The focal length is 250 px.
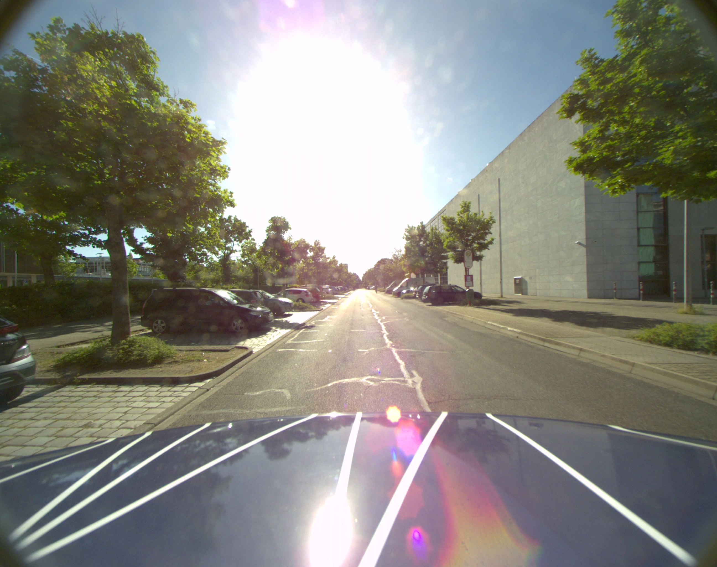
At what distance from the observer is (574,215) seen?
18.3 meters

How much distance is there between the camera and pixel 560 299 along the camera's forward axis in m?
17.7

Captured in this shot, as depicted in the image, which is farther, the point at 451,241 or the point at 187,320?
the point at 451,241

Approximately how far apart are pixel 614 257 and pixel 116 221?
2573 centimetres

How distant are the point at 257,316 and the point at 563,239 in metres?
22.4

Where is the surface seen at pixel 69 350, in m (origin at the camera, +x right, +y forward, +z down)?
(-7.92, 6.87, 1.75)

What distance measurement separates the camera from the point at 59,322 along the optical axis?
10190mm

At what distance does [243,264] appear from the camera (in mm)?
27433

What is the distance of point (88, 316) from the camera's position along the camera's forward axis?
435 inches

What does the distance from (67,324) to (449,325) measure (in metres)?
15.5

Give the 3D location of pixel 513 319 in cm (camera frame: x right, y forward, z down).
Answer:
(639, 1049, 139)

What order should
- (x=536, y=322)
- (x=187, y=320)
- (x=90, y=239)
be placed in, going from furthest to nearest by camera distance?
(x=90, y=239) > (x=536, y=322) > (x=187, y=320)

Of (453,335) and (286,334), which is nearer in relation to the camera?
(453,335)

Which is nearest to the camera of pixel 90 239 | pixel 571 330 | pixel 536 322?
pixel 571 330

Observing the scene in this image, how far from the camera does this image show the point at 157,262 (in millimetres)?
17775

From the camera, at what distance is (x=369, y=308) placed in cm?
1807

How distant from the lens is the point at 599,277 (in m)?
17.3

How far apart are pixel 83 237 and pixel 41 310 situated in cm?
352

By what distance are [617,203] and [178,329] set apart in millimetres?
26384

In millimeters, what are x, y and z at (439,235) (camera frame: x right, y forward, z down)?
(8919, 28387, -5722)

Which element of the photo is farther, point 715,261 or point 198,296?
point 715,261

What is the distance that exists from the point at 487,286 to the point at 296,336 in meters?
28.7

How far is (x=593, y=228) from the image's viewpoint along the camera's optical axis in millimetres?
17317
